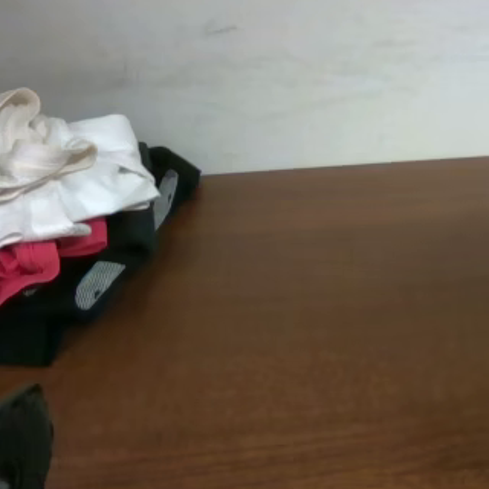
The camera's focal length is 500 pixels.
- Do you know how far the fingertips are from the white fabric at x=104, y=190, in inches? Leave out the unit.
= 12.9
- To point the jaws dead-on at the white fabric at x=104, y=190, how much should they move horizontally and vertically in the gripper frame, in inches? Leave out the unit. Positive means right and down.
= [-5.8, 2.6]
